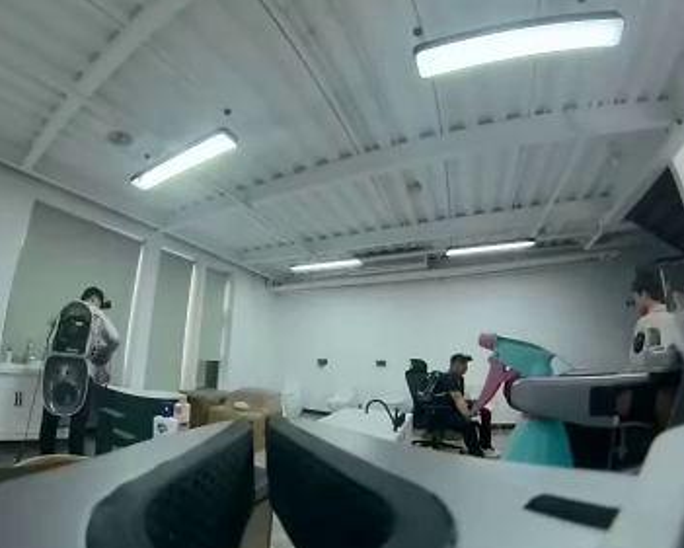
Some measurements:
How far back from the lens is pixel (34, 106)? Use cm. A rough figure will do. Don't use digits. one hundred twenty-four centimetres
checking depth order, pixel (435, 363) or pixel (287, 186) nearer the camera? pixel (287, 186)
For this image, determine the depth of pixel (468, 305). Use cm. A rough figure will do. Don't use digits. four hundred seventy centimetres
From where this photo was taken, how far away is pixel (166, 299)? Use cm. A rough figure will do. Don't use digits. three hundred forty-seven centimetres
please estimate depth for pixel (75, 215)
Use cm. A rough figure will do. Don't use digits. two hundred thirty centimetres
Estimate depth: pixel (455, 422). Use cm. A rough figure will do. Don't use digits. three hundred nine centimetres
